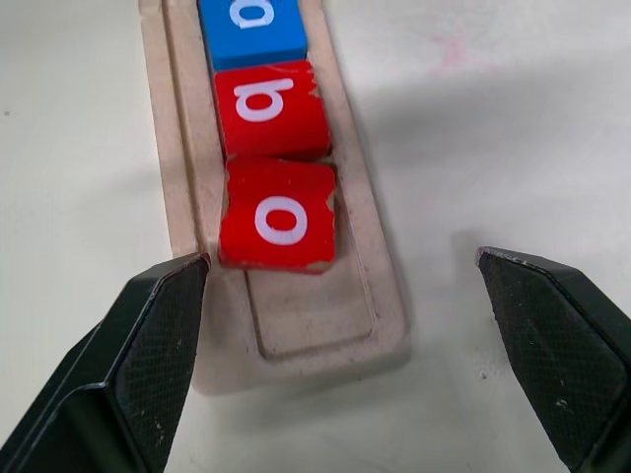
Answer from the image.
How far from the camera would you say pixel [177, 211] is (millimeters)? 123 mm
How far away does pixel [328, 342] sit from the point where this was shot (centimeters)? 11.2 cm
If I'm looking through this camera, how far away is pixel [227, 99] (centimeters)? 12.2 cm
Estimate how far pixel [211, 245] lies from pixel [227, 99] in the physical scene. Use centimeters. 4.6 cm
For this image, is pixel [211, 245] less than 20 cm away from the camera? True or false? True
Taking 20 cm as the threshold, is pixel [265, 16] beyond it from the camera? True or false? False
